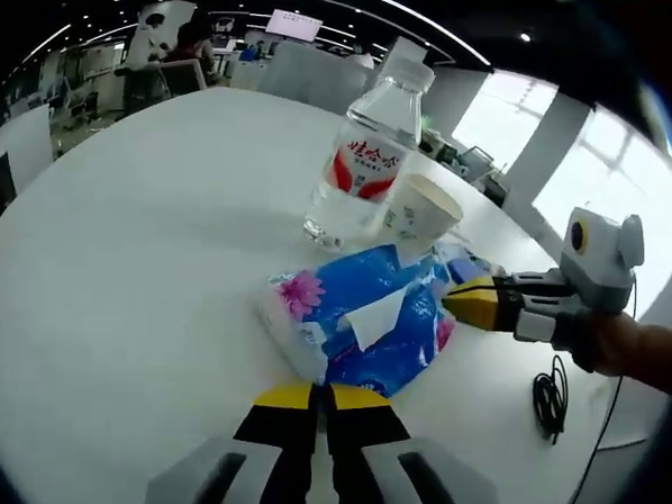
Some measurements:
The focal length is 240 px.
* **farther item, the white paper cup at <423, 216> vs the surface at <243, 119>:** The surface at <243, 119>.
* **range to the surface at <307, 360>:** 0.113 metres.
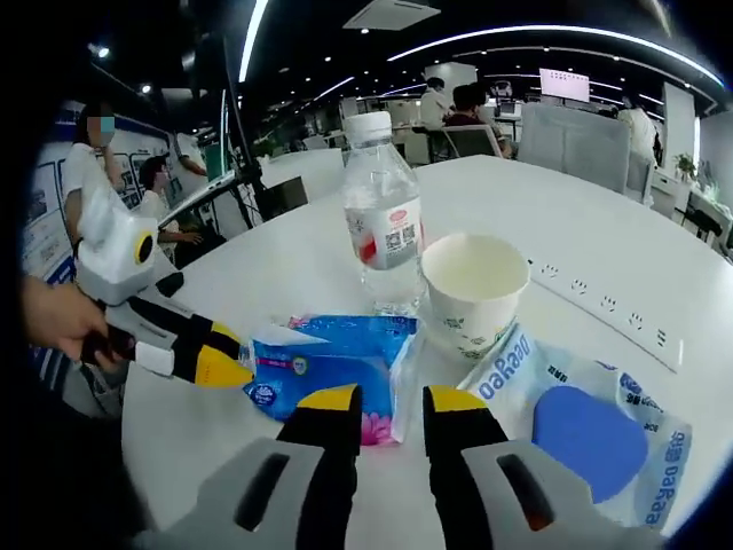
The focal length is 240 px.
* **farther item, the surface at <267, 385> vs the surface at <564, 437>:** The surface at <267, 385>.
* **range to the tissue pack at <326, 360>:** 0.160 metres.
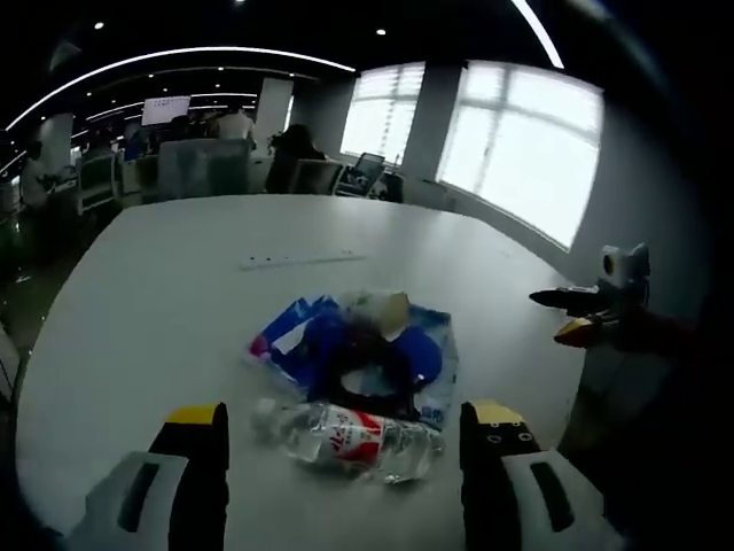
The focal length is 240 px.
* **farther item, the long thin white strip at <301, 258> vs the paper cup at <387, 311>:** The long thin white strip.
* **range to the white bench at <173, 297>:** 0.340 metres.
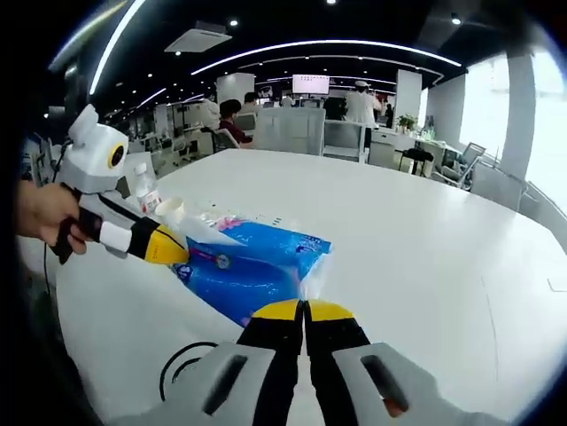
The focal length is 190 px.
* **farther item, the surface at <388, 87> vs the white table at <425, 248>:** The surface at <388, 87>.
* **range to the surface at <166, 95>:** 3.687 metres.
